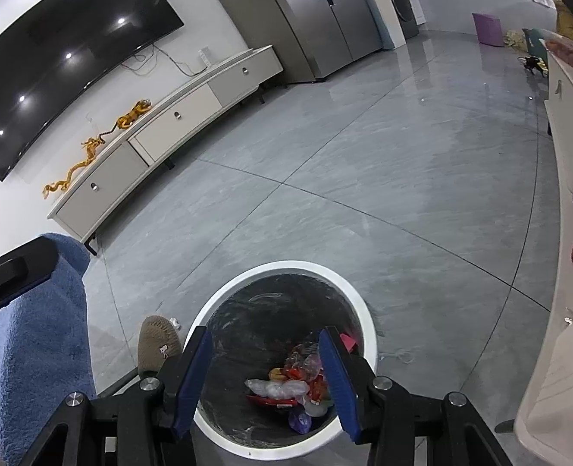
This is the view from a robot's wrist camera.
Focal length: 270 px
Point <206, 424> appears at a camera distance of nine inches.
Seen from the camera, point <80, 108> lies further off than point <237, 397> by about thirty-three inches.
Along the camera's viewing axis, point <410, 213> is twenty-seven inches out.
